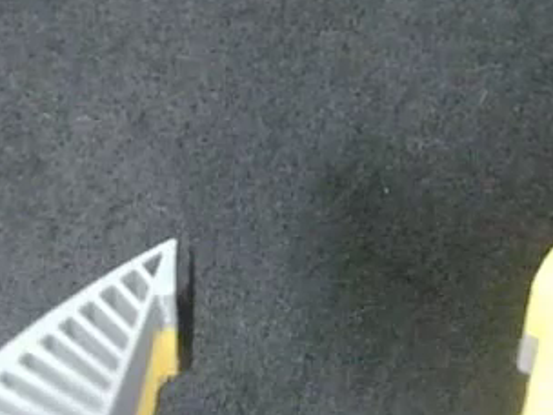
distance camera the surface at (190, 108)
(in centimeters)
16.9 centimeters
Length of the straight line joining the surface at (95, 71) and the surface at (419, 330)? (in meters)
0.086 meters
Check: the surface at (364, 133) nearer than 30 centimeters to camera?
yes
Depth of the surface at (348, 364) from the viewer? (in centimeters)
17.6 centimeters
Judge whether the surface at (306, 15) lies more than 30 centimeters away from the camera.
no
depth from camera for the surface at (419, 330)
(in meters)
0.176 meters
